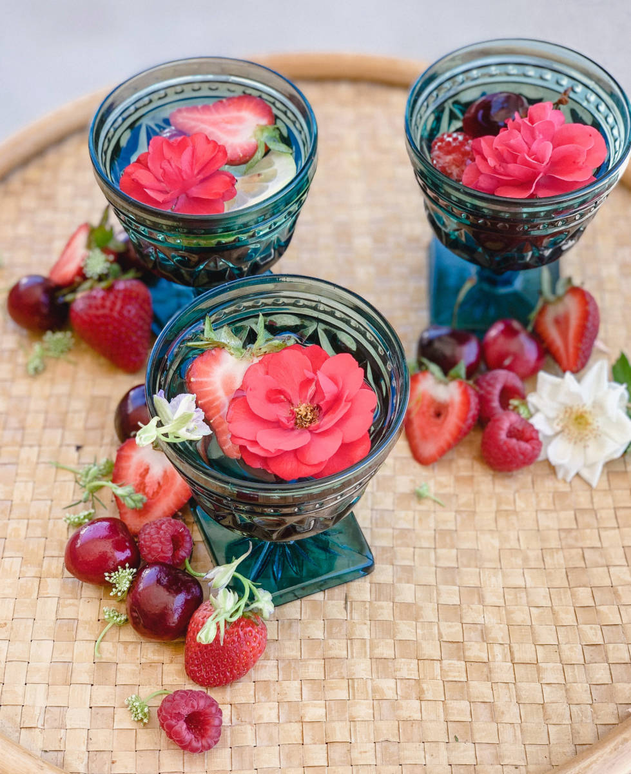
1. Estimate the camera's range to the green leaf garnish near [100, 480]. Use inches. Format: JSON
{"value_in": 20.9}
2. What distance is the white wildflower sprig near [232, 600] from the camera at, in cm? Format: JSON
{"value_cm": 46.5}
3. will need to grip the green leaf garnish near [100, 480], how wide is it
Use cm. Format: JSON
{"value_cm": 1.9}
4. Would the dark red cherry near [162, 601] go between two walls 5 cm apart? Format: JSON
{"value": true}
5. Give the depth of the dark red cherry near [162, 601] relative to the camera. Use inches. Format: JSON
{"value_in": 19.0}
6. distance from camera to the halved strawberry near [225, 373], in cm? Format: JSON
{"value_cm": 47.3}
